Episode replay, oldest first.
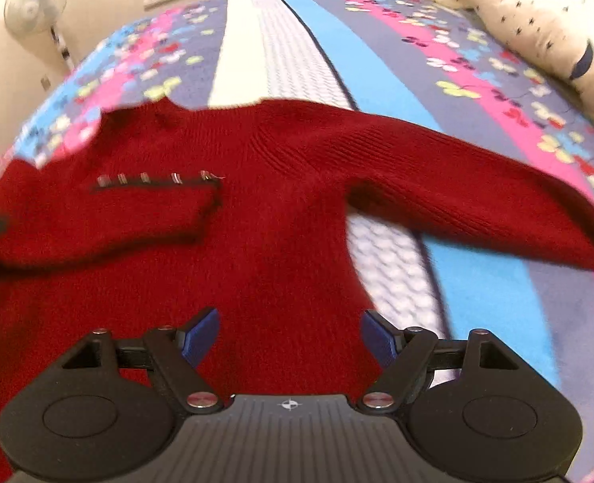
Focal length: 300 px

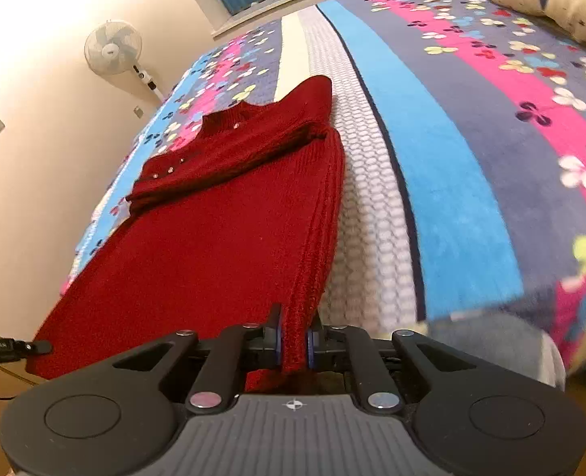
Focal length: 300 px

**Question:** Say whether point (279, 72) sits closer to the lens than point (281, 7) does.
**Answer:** yep

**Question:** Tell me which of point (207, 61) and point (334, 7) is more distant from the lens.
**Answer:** My answer is point (207, 61).

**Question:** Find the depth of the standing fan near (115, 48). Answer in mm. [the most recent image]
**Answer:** The camera is 1472 mm from the standing fan near (115, 48).

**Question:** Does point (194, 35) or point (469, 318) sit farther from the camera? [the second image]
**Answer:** Farther: point (194, 35)

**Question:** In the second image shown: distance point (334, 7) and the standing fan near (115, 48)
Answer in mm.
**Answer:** Around 1454 mm.

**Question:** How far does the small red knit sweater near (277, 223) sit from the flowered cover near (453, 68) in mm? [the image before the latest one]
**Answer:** Roughly 518 mm.

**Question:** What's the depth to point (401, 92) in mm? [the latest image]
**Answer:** 460 mm, roughly.

